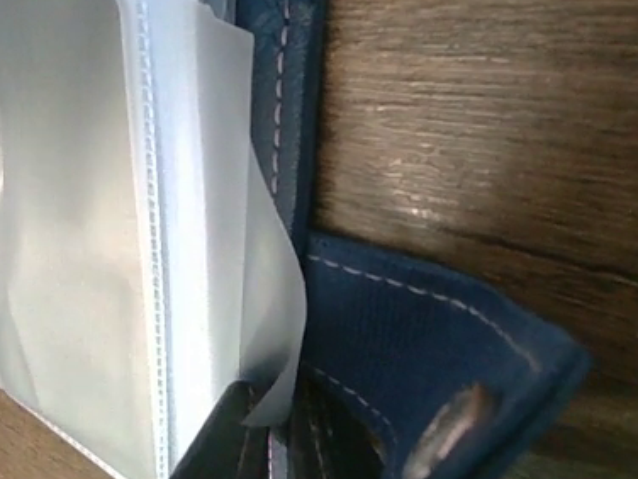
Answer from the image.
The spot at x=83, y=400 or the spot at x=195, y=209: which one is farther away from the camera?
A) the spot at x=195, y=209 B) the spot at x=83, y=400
B
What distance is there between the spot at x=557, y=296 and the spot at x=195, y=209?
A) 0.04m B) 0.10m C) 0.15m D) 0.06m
A
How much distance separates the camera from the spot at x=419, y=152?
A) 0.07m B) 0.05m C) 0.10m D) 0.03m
A
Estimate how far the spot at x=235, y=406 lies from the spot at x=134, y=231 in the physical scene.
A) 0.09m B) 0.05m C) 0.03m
C
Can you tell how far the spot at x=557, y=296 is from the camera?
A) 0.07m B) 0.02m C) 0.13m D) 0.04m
A
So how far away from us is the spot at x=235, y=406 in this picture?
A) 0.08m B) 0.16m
A
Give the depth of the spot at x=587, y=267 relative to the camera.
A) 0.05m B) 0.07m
B
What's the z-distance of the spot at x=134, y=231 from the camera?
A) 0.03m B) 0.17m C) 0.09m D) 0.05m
C
